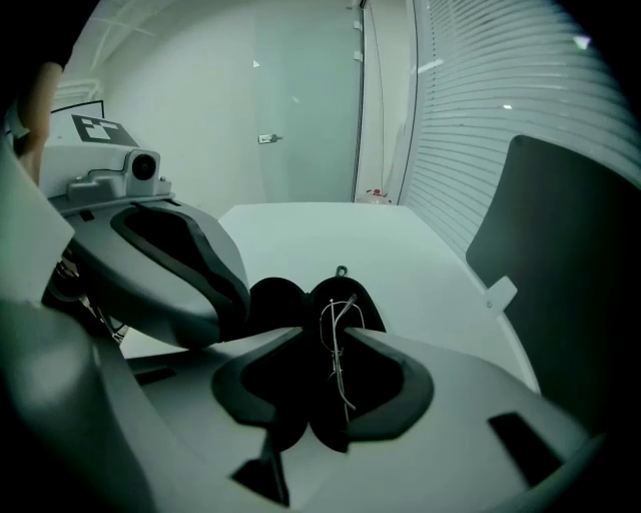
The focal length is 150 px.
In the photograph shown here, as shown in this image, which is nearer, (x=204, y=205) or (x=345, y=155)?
(x=345, y=155)

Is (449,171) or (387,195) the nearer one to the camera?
(449,171)

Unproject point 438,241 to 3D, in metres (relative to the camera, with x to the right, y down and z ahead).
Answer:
(0.274, -0.032, 0.301)

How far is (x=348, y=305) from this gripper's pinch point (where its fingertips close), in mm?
62

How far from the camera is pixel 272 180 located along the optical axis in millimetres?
1321

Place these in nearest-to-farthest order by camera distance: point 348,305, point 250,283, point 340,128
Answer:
point 348,305
point 250,283
point 340,128

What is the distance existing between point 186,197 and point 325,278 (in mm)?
2244

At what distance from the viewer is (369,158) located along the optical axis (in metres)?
1.303

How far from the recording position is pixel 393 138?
1.177 meters

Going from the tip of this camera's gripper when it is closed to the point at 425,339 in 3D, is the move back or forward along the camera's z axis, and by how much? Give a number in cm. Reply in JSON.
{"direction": "forward", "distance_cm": 3.8}

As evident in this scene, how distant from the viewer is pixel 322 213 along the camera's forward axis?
390 mm

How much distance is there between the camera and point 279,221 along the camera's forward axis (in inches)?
13.98

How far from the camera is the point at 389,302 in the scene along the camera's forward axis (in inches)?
7.39

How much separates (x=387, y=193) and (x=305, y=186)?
0.838 metres

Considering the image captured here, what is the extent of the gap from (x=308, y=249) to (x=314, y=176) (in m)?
1.238

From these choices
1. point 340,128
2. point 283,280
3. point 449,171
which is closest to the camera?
point 283,280

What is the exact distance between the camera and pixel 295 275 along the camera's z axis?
0.224 m

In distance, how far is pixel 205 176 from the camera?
130.2 centimetres

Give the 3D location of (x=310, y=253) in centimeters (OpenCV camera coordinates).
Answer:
(-1.8, -0.3, 26.3)

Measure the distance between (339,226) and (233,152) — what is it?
1.512 m

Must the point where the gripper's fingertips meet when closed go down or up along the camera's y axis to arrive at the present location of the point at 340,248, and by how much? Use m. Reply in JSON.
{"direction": "up", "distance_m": 0.065}

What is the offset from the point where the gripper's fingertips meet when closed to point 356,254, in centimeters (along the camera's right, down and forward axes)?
(6.8, -5.4, 15.5)

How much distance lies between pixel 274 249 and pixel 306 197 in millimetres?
1271

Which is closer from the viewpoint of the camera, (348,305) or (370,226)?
(348,305)

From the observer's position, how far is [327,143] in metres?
1.099

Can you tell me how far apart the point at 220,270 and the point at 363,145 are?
1.492 metres

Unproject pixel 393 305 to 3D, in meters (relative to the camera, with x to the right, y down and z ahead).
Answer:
(0.095, 0.066, 0.184)
